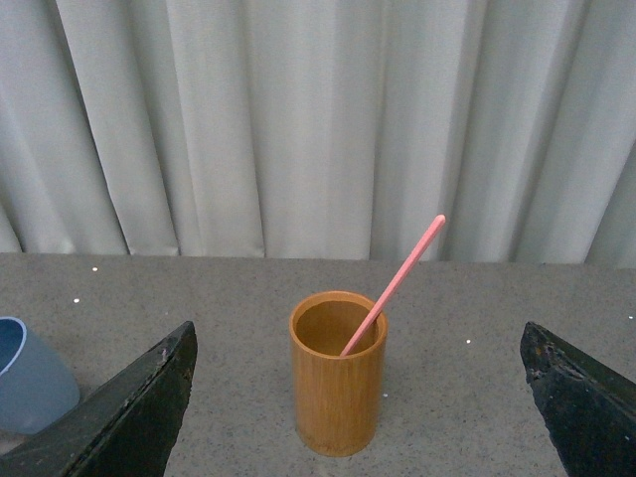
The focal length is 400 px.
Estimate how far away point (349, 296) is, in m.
0.36
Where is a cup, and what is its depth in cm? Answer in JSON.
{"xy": [336, 390], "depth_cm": 31.2}
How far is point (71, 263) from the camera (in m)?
0.62
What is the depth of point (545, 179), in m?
0.61
